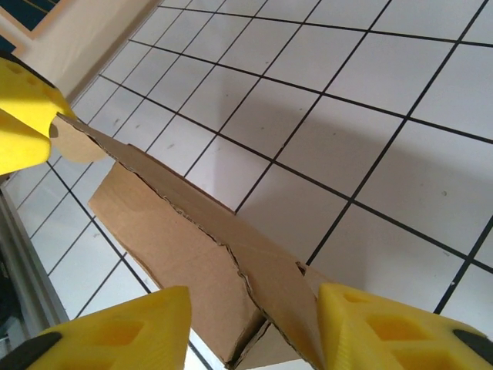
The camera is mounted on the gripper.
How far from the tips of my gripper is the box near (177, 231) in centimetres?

7.0cm

